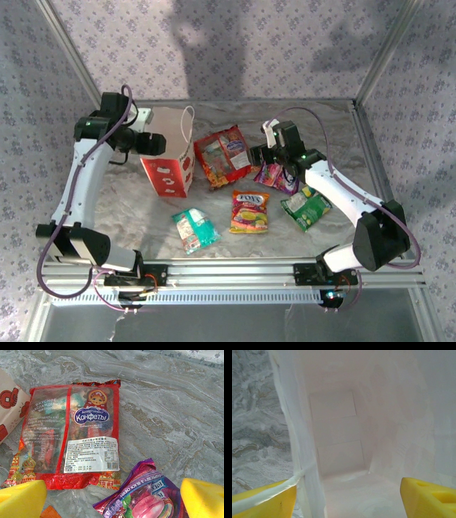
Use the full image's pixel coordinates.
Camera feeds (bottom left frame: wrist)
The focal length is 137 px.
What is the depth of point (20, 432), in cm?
30.8
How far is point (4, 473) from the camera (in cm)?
27.2
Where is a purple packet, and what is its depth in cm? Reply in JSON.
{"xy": [145, 498], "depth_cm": 20.7}
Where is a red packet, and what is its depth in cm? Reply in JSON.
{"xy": [70, 434], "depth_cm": 25.7}
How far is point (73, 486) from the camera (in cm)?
22.7
